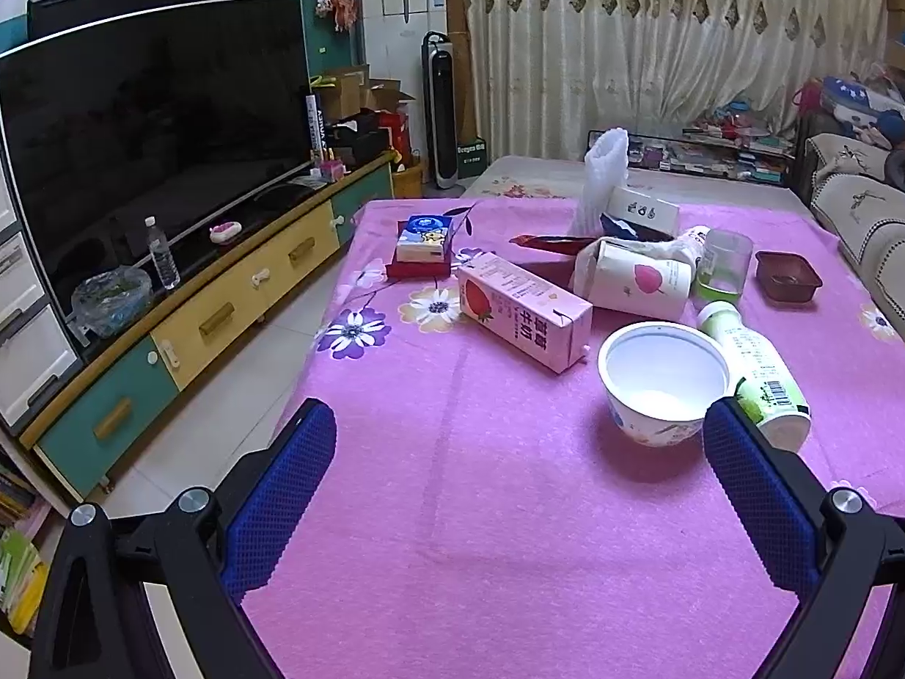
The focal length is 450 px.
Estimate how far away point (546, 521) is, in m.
0.237
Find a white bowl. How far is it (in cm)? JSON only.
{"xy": [663, 385], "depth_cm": 29.5}
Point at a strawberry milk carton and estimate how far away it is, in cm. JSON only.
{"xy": [524, 315], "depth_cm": 34.5}
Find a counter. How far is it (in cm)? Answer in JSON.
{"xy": [518, 495], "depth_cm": 25.3}
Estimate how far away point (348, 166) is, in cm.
195.2
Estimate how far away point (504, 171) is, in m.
2.477
